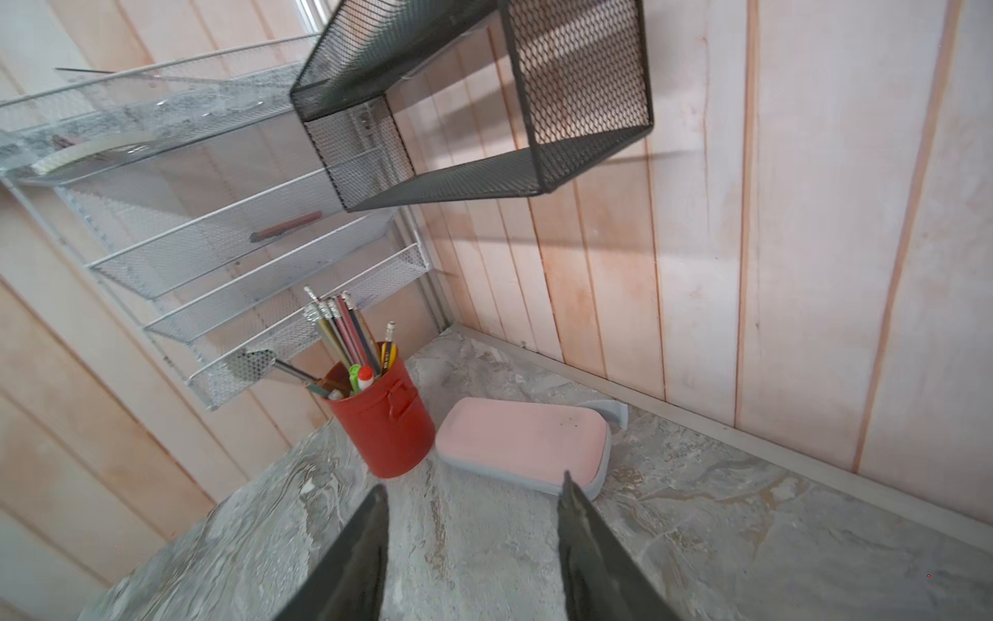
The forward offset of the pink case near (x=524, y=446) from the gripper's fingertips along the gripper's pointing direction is 17.5cm.
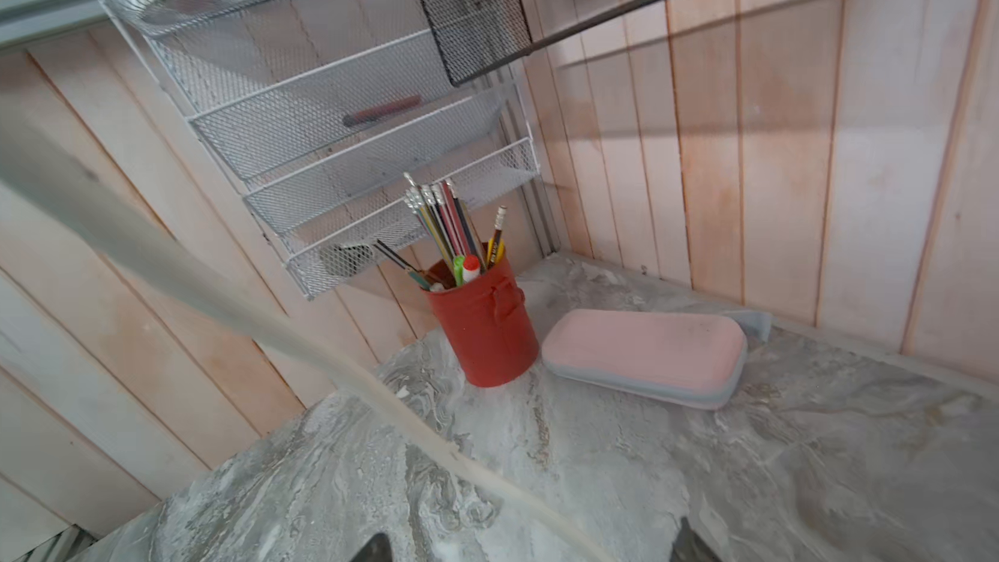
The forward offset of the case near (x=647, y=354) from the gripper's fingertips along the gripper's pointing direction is 22.6cm.
